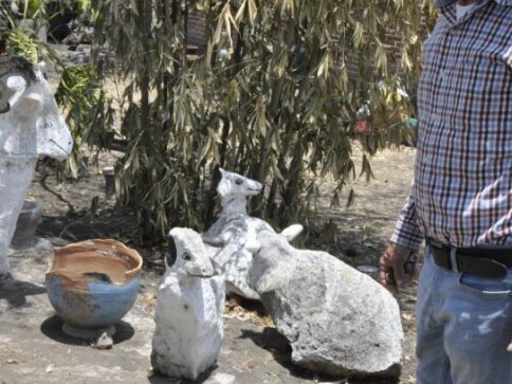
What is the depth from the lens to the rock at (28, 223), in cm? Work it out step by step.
Edges: (34, 198), (19, 248)
Actual size across the view ≈ 33.5 cm
Size in the image = sqrt((34 - 19)^2 + (248 - 198)^2) = 52 px
Focal length ≈ 1080 px
Distance from the camera = focal length * actual size / size in the image = 1080 * 33.5 / 52 = 695.8 cm
